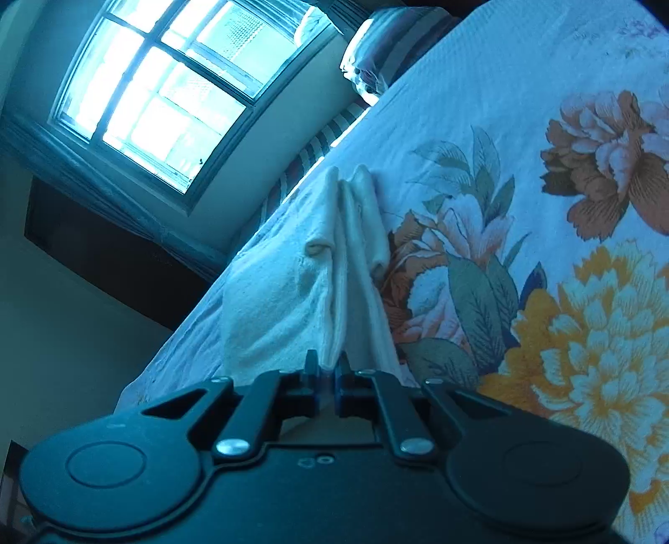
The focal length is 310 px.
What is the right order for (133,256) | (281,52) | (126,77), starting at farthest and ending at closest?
1. (281,52)
2. (133,256)
3. (126,77)

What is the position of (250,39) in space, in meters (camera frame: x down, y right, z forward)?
(-2.498, -0.791, 2.382)

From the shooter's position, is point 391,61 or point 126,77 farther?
point 126,77

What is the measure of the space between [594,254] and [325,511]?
0.145 meters

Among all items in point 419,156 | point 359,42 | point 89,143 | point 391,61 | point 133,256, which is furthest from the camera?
point 133,256

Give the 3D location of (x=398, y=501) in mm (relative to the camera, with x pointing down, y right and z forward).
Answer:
(37, 12, 43)

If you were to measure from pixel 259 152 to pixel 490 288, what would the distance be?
1976 millimetres

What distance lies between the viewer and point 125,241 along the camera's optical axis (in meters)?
2.104

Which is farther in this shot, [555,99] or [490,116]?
[490,116]

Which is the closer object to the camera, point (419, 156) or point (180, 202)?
point (419, 156)

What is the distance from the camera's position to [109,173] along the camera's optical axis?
5.718 feet

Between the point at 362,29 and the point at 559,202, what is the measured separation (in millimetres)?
1503

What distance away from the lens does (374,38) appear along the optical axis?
94.9 cm

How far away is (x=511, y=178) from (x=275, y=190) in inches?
73.34

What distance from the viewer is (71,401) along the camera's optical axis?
1.720 meters

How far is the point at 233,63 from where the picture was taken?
2.509 m

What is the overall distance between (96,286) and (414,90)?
3112 mm

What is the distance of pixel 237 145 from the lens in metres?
1.808

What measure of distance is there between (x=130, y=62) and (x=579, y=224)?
7.705ft

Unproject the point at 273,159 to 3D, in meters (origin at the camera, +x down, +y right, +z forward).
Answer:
(-0.812, -0.354, 1.890)

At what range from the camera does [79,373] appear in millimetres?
1915

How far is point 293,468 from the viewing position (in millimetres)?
51

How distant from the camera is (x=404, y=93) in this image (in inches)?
13.55
